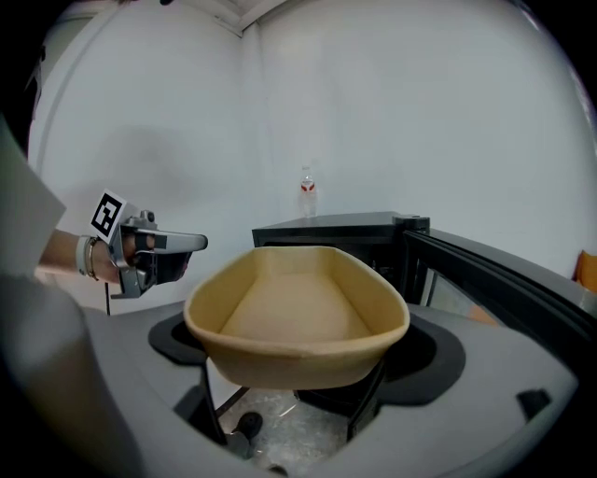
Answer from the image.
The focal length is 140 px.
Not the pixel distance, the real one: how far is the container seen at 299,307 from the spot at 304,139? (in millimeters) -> roughly 695 millimeters
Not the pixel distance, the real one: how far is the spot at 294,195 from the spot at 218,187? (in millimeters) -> roughly 371 millimeters
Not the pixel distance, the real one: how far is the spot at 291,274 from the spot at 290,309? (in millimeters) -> roughly 59 millimeters
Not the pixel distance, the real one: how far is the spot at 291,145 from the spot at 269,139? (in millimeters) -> roughly 131 millimeters
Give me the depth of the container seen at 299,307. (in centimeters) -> It's about 12.8 centimeters away.
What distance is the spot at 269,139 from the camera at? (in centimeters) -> 64.0 centimeters from the camera.
